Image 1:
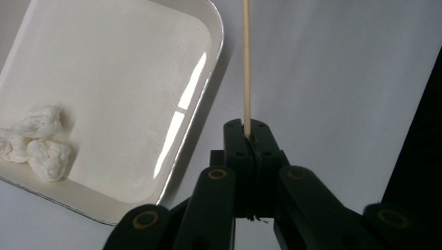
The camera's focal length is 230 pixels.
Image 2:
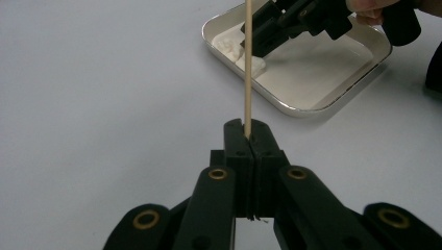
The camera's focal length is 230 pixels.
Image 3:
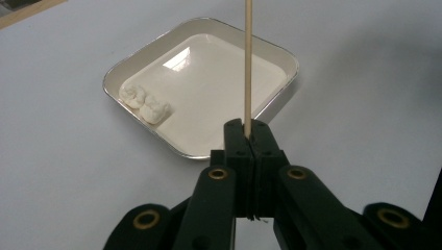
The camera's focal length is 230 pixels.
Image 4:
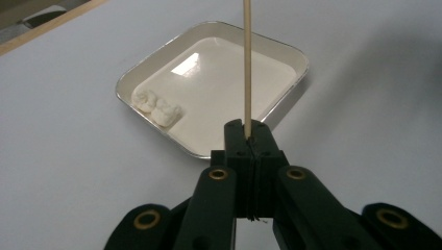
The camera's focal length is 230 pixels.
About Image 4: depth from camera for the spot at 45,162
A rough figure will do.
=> 202 millimeters
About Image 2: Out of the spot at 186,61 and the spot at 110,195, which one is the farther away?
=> the spot at 186,61
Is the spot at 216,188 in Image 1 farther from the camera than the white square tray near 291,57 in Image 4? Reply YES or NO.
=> NO
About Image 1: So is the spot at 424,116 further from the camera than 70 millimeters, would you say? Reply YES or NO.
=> YES
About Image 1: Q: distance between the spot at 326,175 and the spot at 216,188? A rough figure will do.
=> 107 millimeters
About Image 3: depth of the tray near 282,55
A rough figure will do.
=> 231 millimeters
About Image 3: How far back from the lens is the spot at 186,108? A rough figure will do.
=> 213 millimeters
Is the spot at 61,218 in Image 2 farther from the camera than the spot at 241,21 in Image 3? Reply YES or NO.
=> NO
